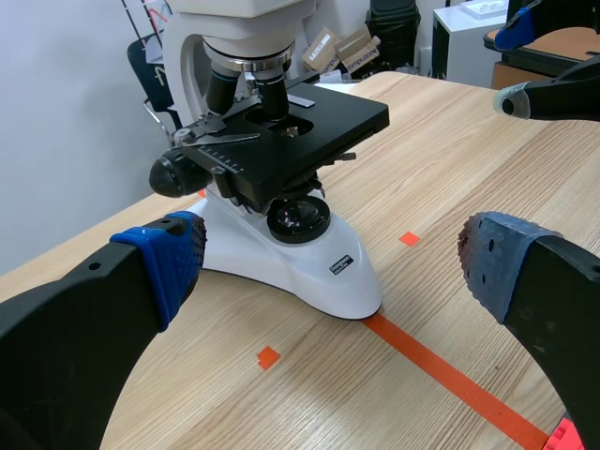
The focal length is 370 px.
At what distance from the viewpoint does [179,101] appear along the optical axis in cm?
35.7

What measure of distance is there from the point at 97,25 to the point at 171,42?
1192 millimetres

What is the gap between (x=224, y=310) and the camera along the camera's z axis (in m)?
0.407

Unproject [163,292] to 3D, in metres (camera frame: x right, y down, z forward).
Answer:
(-0.039, 0.017, 0.102)

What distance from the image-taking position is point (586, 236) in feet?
1.307

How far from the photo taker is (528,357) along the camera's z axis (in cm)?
31.3

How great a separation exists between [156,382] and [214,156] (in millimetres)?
229

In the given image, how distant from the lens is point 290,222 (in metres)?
0.365

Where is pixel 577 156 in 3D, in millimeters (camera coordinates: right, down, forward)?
(378, -105, 503)

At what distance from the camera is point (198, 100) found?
13.56 inches

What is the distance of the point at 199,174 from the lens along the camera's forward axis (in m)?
0.387

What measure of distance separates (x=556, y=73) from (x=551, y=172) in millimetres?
398

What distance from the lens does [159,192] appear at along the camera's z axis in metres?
0.392

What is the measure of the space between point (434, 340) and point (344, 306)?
8.8 cm

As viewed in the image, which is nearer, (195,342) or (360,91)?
(195,342)

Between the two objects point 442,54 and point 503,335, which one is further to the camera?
point 442,54

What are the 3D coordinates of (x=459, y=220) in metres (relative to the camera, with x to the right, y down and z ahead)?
(0.192, -0.013, 0.450)

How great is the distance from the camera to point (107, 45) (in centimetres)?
124.6

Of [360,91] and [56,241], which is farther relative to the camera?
[56,241]

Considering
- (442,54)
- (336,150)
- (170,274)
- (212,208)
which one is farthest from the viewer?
(442,54)

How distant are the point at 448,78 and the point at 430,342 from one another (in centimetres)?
179.5

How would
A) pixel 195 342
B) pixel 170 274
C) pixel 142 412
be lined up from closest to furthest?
pixel 170 274, pixel 142 412, pixel 195 342

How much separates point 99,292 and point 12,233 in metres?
1.394
